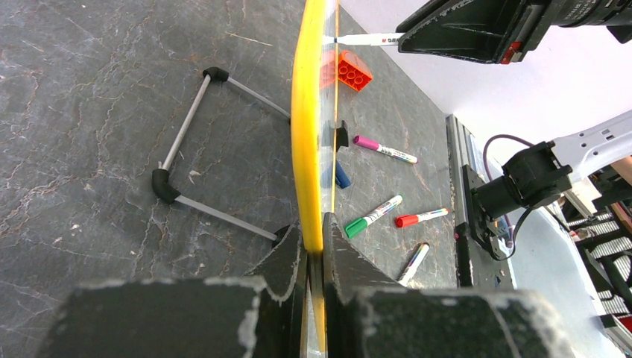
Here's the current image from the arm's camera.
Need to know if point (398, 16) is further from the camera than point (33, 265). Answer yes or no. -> yes
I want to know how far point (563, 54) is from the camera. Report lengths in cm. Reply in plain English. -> 67.5 cm or so.
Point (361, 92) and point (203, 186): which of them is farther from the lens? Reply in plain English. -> Point (361, 92) is farther.
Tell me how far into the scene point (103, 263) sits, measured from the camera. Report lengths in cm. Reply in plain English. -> I'd say 17.9 cm.
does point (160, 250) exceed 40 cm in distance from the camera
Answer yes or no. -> no
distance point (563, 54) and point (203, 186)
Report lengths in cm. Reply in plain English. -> Just about 78.8 cm.
